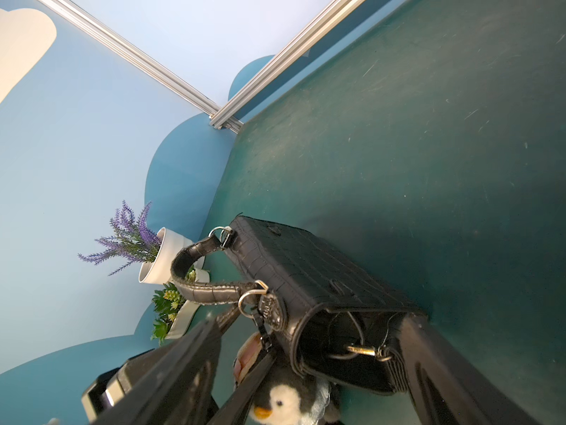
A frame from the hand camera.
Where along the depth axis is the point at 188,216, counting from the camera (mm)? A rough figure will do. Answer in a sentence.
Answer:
Seen from the camera, the point at 188,216 lies at a depth of 849 mm.
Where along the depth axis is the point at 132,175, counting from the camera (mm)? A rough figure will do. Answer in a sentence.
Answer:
Seen from the camera, the point at 132,175 lies at a depth of 764 mm.
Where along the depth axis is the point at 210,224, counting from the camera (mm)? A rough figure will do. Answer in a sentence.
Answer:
Seen from the camera, the point at 210,224 lies at a depth of 776 mm.
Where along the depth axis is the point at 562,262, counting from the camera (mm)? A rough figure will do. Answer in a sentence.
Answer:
Seen from the camera, the point at 562,262 lies at a depth of 157 mm.
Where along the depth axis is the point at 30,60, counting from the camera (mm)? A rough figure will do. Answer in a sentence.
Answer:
Seen from the camera, the point at 30,60 lies at a depth of 643 mm.
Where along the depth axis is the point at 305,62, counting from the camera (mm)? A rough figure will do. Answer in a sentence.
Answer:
Seen from the camera, the point at 305,62 lies at a depth of 600 mm.
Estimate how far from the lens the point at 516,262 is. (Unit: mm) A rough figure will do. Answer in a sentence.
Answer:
The photo places the point at 516,262 at a depth of 177 mm.
